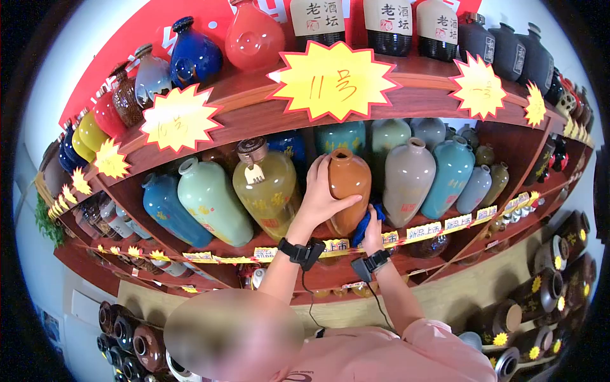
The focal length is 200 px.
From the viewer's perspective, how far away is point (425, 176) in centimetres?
38.9

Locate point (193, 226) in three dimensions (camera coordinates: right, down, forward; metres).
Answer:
(-0.362, 0.095, 0.513)

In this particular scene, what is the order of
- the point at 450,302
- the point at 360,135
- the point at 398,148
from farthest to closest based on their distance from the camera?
the point at 450,302 → the point at 360,135 → the point at 398,148

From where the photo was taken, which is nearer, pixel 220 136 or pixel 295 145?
pixel 220 136

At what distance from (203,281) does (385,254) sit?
105.8 cm

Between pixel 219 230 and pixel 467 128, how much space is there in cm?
93.5

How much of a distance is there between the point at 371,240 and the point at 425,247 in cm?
53.9

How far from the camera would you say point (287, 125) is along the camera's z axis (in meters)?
0.248

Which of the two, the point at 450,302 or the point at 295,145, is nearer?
the point at 295,145

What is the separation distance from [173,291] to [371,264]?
209.3 centimetres

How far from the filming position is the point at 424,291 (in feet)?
4.247

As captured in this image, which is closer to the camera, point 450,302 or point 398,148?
point 398,148

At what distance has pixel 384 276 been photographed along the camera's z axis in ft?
1.351

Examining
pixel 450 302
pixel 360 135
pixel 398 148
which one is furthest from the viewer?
pixel 450 302

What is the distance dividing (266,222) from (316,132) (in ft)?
0.858

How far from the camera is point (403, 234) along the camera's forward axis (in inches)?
21.87

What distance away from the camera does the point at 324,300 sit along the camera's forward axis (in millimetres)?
1299

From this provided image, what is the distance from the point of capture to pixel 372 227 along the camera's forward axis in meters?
0.463

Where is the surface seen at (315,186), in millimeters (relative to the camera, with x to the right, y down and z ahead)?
(7, -15, 370)

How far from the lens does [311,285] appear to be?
1.065 meters

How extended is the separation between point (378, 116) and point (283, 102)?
12.5 cm

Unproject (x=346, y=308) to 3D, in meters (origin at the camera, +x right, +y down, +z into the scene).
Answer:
(0.247, 0.822, 1.232)

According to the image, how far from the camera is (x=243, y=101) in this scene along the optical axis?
20.5 centimetres
